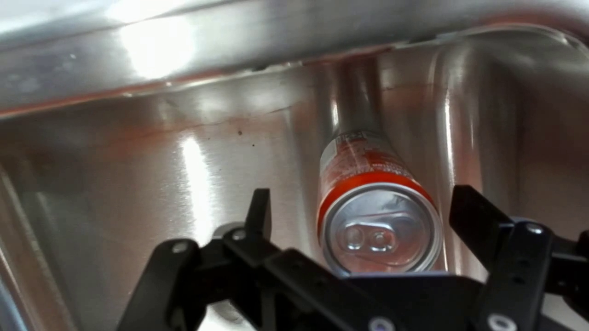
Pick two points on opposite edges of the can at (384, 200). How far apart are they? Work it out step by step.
Physical size ~ 4.8 cm
Opposite edges: (319, 205), (430, 197)
Size in the image = sqrt((430 - 319)**2 + (205 - 197)**2) = 111 px
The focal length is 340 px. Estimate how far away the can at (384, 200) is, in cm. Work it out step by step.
Depth = focal length * physical size / size in the image = 340 * 4.8 / 111 = 14.7 cm
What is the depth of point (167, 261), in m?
0.102
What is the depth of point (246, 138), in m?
0.243
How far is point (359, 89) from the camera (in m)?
0.223
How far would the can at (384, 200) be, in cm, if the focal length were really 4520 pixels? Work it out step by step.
Depth = focal length * physical size / size in the image = 4520 * 4.8 / 111 = 195.5 cm
